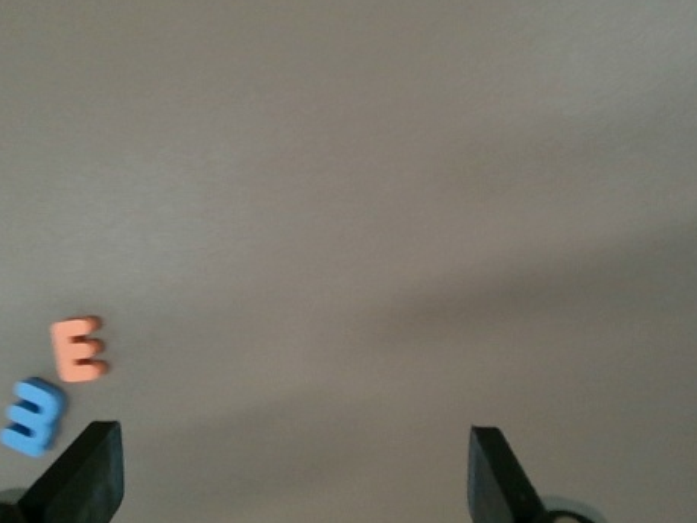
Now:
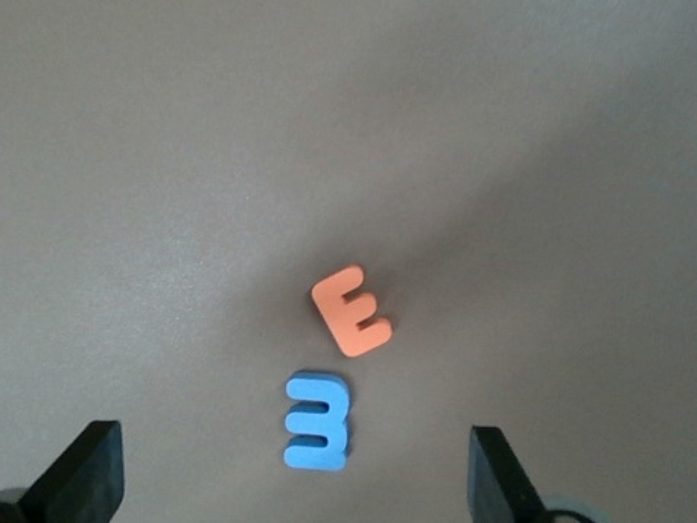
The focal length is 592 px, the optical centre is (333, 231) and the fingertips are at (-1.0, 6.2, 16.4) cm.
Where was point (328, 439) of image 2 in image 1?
[34, 432]
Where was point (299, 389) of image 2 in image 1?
[21, 390]
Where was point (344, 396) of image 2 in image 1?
[56, 406]
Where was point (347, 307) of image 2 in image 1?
[71, 346]
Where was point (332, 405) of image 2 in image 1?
[44, 410]
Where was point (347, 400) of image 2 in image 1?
[58, 409]
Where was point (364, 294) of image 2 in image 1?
[88, 340]
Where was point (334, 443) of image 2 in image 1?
[38, 437]
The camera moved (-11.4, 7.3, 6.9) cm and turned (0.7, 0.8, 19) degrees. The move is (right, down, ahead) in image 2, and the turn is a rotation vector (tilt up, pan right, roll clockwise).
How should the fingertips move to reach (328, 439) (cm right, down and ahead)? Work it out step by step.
Match in image 1: (34, 432)
Lens distortion: small
Without the rotation = (34, 432) rotated by (-0.7, -0.8, -19) degrees = (106, 530)
Shift in x = 106 - 328 = -222 px
Pixels from centre = 106 - 333 = -227 px
Depth = (focal length * move right - pixels from centre * move ahead) / shift = (592 * (-11.4) - (-227) * 6.9) / (-222) = (-6748.8 - (-1566.3)) / (-222) = -5182.5 / (-222) = 23.3 cm
Right of the camera = (x - centre x) * depth / focal length = (328 - 333) * 23.3 / 592 = -0.2 cm
Down from the camera = (y - centre y) * depth / focal length = (439 - 231) * 23.3 / 592 = 8.2 cm
Offset = (right, down, depth) - fingertips = (-0.2, 8.2, 23.3) - (-1.0, 6.2, 16.4) = (0.8, 2.0, 6.9) cm
Would the fingertips close on that exact spot? no
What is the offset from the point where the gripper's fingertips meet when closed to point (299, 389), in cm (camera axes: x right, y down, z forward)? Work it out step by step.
Match in image 1: (21, 390)
Lens distortion: small
Without the rotation = (21, 390) rotated by (-0.7, -0.8, -19) degrees = (80, 494)
Shift in x = 80 - 299 = -219 px
Pixels from centre = 80 - 333 = -253 px
Depth = (focal length * move right - pixels from centre * move ahead) / shift = (592 * (-11.4) - (-253) * 6.9) / (-219) = (-6748.8 - (-1745.7)) / (-219) = -5003.1 / (-219) = 22.8 cm
Right of the camera = (x - centre x) * depth / focal length = (299 - 333) * 22.8 / 592 = -1.3 cm
Down from the camera = (y - centre y) * depth / focal length = (389 - 231) * 22.8 / 592 = 6.1 cm
Offset = (right, down, depth) - fingertips = (-1.3, 6.1, 22.8) - (-1.0, 6.2, 16.4) = (-0.3, -0.1, 6.4) cm
Would the fingertips close on that exact spot? no
